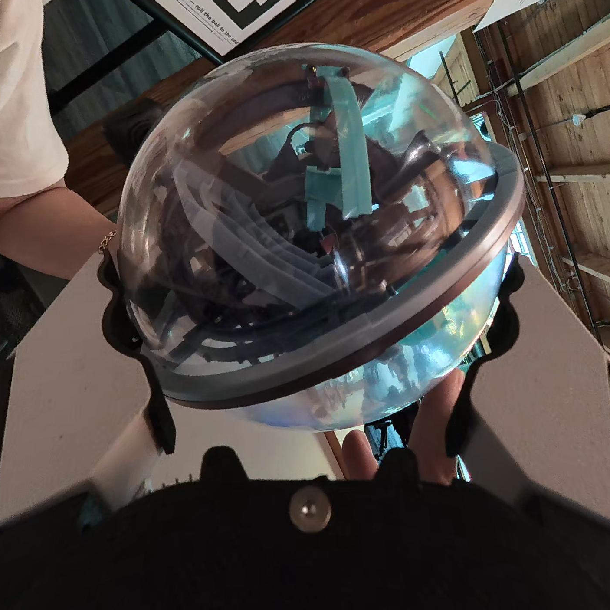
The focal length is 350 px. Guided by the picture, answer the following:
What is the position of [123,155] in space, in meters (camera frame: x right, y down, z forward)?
(-0.127, -0.106, 0.236)

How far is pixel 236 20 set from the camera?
59.1 cm

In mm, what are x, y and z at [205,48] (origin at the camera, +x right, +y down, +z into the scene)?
(-195, -508, 636)

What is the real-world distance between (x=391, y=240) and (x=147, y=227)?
7.8cm

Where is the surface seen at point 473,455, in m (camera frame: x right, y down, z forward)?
(0.033, 0.029, 0.071)

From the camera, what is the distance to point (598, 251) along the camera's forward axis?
4580 mm

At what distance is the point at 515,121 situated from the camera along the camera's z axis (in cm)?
465.4

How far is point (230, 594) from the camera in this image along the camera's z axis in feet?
0.153

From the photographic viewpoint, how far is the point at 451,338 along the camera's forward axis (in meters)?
0.113

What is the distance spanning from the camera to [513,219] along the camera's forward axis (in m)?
0.099

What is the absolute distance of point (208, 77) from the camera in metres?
0.116

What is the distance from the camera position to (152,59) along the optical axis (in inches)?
91.68

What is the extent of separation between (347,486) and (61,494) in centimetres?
4.5

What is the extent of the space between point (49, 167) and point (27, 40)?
12.0cm

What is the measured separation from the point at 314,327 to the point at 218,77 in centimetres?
9.3

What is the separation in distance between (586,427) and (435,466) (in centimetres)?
9.8

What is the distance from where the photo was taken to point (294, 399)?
0.110 m

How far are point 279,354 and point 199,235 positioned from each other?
43mm
